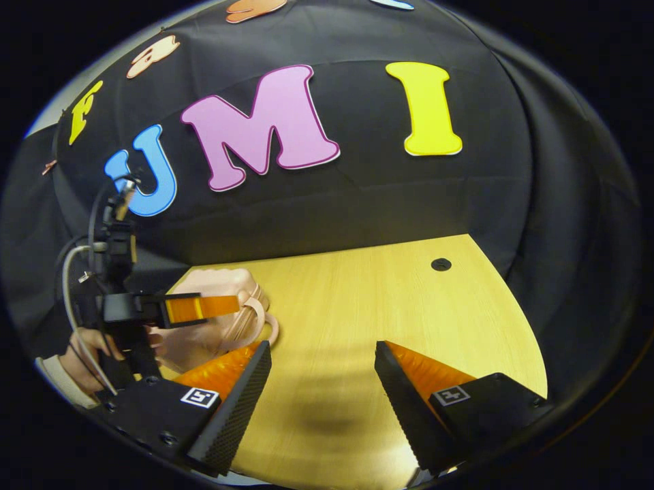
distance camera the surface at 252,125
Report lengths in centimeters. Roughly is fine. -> 43 centimeters.
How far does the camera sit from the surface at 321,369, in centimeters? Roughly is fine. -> 35 centimeters.
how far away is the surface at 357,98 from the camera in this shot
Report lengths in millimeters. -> 396 millimeters.
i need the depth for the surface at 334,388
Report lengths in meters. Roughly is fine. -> 0.30 meters.
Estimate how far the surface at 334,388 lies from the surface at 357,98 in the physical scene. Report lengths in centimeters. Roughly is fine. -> 68 centimeters.
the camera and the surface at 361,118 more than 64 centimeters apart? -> No.
